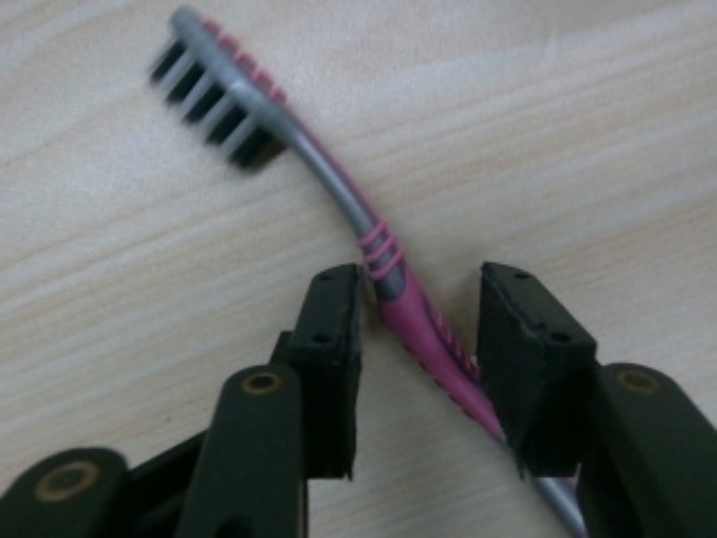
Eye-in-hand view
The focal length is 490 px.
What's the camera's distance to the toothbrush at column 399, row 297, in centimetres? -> 9.8
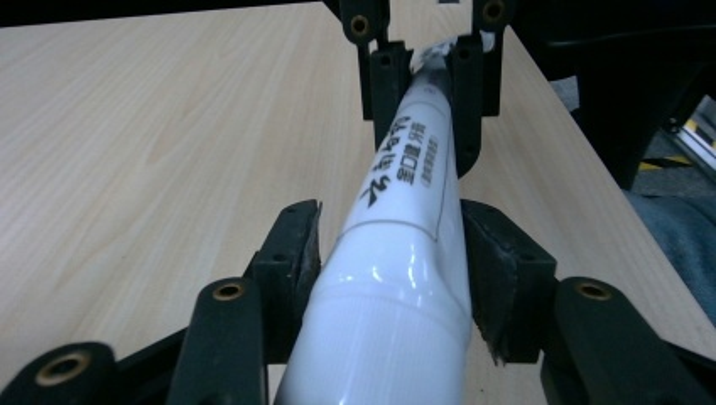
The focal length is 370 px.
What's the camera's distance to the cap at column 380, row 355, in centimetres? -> 5.3
